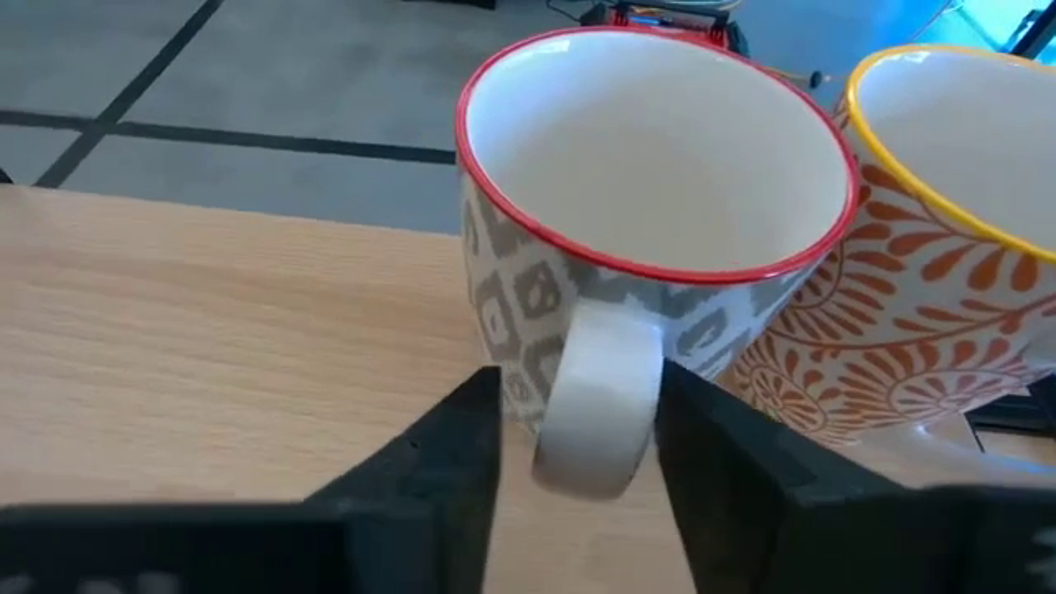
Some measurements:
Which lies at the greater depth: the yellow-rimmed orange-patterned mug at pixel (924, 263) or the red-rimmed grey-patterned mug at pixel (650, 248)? red-rimmed grey-patterned mug
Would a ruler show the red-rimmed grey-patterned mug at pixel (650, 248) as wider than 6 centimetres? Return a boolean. True
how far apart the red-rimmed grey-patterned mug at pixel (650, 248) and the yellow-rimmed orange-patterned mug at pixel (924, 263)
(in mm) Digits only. 60
